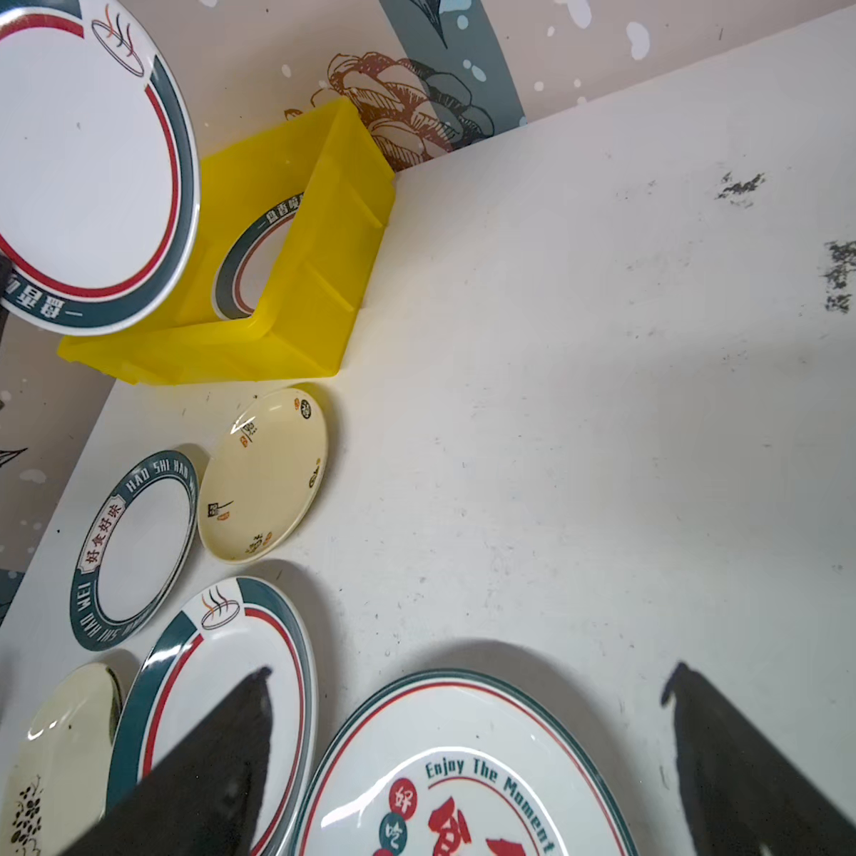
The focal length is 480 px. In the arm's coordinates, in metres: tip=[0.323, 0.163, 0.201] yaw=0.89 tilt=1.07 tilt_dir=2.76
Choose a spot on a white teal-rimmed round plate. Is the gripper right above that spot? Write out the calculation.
White teal-rimmed round plate: at (50, 138)
Going straight down, the gripper lands at: (649, 706)
Offset right in the image ≈ -0.248 m
Offset up in the image ≈ 0.278 m
Image right, in the arm's axes = (cos(yaw), sin(yaw)) = (cos(0.89), sin(0.89)) = (0.629, 0.777)
Image up, in the arm's axes = (-sin(yaw), cos(yaw)) = (-0.777, 0.629)
Move = offset right × image right + offset up × image up = -0.248 × (0.629, 0.777) + 0.278 × (-0.777, 0.629) = (-0.372, -0.018) m
Goal = tip + move = (0.323, 0.163) + (-0.372, -0.018) = (-0.049, 0.145) m
Distance to move = √((-0.372)² + (-0.018)²) = 0.372 m
Lined up (within 0.02 m)? 0.372 ≥ 0.02, so no
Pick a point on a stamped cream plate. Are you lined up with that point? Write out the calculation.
Stamped cream plate: at (269, 461)
Going straight down, the gripper lands at: (649, 706)
Offset right in the image ≈ -0.302 m
Offset up in the image ≈ 0.189 m
Image right, in the arm's axes = (cos(yaw), sin(yaw)) = (cos(0.89), sin(0.89)) = (0.629, 0.777)
Image up, in the arm's axes = (-sin(yaw), cos(yaw)) = (-0.777, 0.629)
Move = offset right × image right + offset up × image up = -0.302 × (0.629, 0.777) + 0.189 × (-0.777, 0.629) = (-0.337, -0.116) m
Goal = tip + move = (0.323, 0.163) + (-0.337, -0.116) = (-0.014, 0.047) m
Distance to move = √((-0.337)² + (-0.116)²) = 0.356 m
Lined up (within 0.02 m)? 0.356 ≥ 0.02, so no
